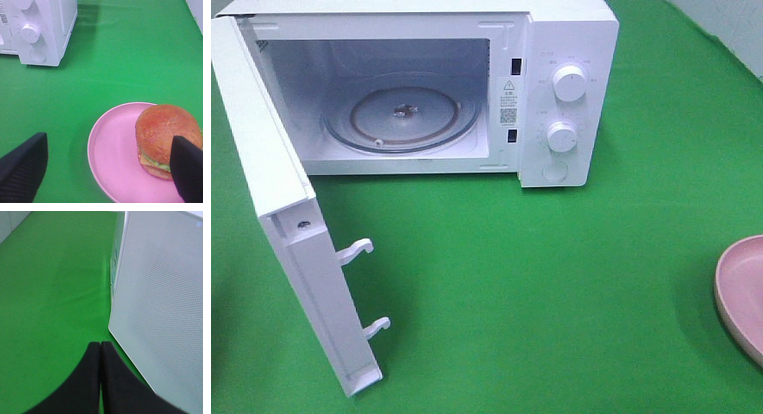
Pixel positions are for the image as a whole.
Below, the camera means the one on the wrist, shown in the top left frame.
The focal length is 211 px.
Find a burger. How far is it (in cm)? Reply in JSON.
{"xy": [167, 141], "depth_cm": 30.4}
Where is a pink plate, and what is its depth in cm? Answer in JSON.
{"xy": [112, 158], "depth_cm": 37.1}
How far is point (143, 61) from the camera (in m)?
0.59
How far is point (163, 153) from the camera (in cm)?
30.1
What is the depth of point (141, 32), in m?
0.70
